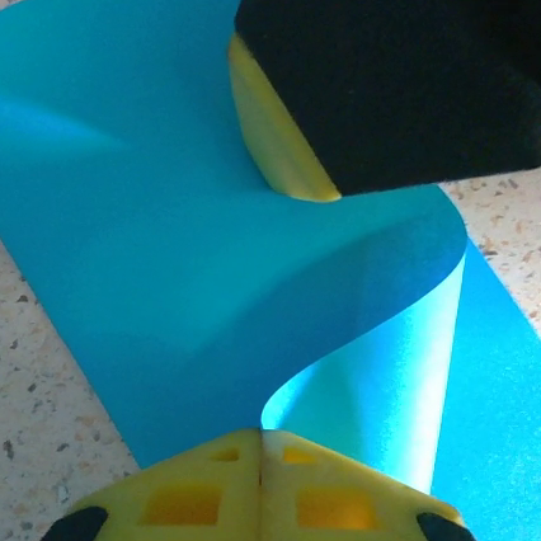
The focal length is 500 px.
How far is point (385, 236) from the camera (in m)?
0.12
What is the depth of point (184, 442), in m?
0.11
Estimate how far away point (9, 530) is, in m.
0.11
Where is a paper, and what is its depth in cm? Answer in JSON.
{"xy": [196, 290], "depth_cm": 11.8}
